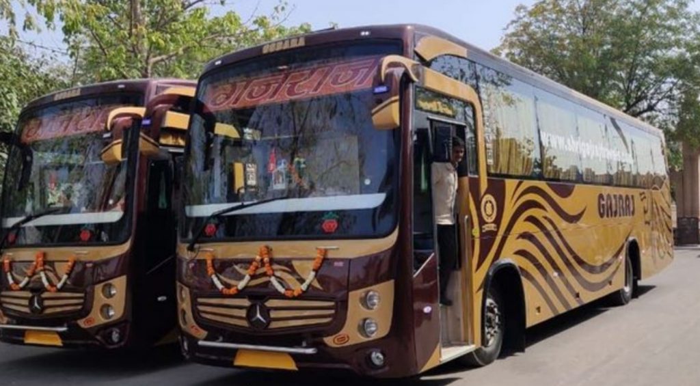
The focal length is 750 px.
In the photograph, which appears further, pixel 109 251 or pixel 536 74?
pixel 536 74

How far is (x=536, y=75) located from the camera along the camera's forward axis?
9422mm

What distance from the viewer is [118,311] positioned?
7594 mm

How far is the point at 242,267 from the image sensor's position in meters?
6.26

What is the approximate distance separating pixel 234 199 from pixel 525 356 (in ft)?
12.6

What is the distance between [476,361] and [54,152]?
5099mm

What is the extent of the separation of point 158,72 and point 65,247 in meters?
11.3

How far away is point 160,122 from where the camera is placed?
25.2ft

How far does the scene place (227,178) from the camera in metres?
6.63

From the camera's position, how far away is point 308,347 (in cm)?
591

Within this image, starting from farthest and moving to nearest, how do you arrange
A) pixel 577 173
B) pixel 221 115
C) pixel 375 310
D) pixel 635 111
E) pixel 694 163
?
pixel 694 163, pixel 635 111, pixel 577 173, pixel 221 115, pixel 375 310

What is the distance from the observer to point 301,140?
6.33 m

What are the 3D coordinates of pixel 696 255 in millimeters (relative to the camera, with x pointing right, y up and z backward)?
(10983, -1995, -23906)

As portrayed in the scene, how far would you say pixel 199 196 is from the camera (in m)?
6.77

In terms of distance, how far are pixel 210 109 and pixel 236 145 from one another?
51 centimetres

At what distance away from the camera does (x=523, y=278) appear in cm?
819

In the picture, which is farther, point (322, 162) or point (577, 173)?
point (577, 173)

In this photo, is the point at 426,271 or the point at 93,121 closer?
the point at 426,271

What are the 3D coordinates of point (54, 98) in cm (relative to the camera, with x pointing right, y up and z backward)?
(-341, 109, -868)

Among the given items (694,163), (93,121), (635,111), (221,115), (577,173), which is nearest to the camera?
(221,115)

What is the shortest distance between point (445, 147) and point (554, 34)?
2238 centimetres

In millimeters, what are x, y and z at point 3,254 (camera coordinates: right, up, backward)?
(-3816, -677, -8289)

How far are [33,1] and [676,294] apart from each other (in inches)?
462
